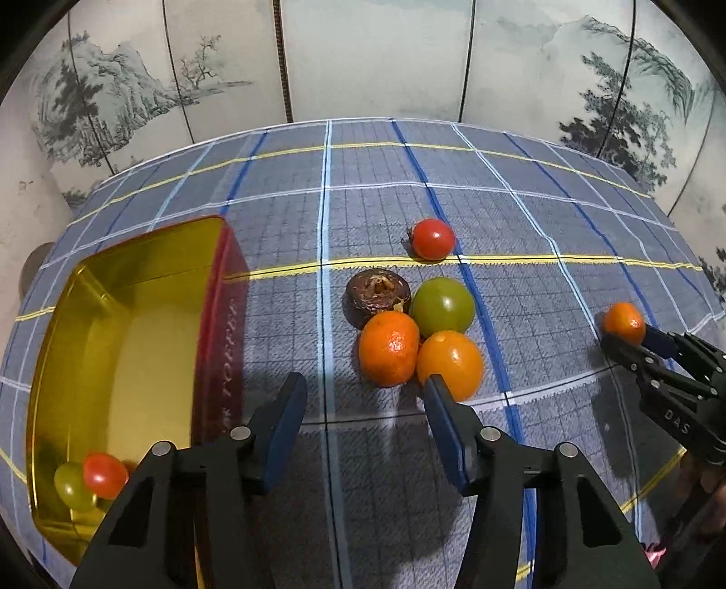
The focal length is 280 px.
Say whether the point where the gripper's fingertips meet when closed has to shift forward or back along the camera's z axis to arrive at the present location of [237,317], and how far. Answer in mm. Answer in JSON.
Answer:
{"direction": "forward", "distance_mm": 25}

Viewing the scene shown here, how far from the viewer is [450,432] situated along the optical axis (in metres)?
0.079

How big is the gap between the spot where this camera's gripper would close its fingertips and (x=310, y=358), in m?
0.042

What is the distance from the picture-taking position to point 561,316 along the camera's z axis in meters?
0.172

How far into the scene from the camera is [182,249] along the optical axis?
0.581 feet

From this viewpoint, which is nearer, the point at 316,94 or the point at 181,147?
the point at 316,94

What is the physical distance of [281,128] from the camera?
14.94 inches

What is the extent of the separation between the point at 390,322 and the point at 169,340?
0.508ft

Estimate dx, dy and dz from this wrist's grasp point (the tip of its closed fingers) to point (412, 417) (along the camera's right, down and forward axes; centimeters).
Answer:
(2.6, 2.4, 0.8)

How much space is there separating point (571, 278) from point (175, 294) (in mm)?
331

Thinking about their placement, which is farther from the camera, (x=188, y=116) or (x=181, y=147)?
(x=181, y=147)

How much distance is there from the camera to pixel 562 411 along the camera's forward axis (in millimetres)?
133

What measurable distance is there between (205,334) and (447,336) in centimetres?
11.3

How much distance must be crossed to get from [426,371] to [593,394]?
0.437 ft

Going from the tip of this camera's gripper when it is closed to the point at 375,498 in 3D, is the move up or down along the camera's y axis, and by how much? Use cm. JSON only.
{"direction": "down", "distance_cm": 6.1}

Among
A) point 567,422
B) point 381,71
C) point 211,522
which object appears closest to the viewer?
point 211,522

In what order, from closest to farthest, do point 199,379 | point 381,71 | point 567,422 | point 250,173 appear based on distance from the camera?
point 199,379 → point 567,422 → point 250,173 → point 381,71

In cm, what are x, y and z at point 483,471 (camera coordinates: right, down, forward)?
(3.4, 4.7, 6.4)

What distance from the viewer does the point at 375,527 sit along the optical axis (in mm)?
105

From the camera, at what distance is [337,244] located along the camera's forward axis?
0.210 meters

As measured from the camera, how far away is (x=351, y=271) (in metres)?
0.195

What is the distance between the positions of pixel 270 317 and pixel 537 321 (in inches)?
7.25

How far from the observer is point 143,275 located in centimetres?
18.5

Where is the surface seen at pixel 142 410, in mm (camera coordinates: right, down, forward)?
(-146, 69, 132)

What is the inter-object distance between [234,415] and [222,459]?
0.237 ft

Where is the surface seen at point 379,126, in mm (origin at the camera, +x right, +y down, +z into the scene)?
(25, -282, 370)

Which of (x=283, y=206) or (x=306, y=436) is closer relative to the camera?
(x=306, y=436)
